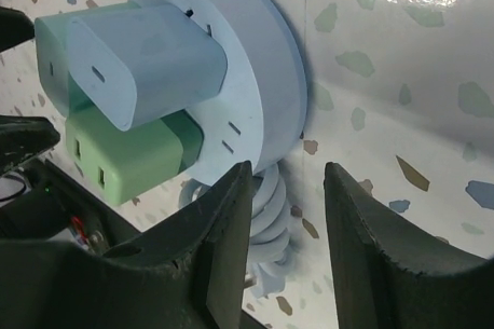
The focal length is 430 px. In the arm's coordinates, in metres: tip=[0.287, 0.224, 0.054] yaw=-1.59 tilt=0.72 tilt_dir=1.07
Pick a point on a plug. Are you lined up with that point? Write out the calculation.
Plug: pixel (125, 163)
Spot straight below the gripper: (356, 117)
Offset right in the picture ≈ -0.061 m
Offset up in the picture ≈ -0.009 m
Picture right, in the arm's axes = (cos(yaw), sin(yaw)) = (cos(-1.59), sin(-1.59)) = (-0.019, -1.000)
Picture up, in the arm's axes = (-sin(yaw), cos(yaw)) = (1.000, -0.019)
Move = offset right × picture right + offset up × picture up = -0.061 × (-0.019, -1.000) + (-0.009) × (1.000, -0.019) = (-0.008, 0.061) m
Goal = tip + move = (0.287, 0.224) + (-0.008, 0.061) = (0.279, 0.285) m
Distance to move = √((-0.008)² + 0.061²) = 0.062 m
Lined up (within 0.02 m)? 0.062 ≥ 0.02, so no
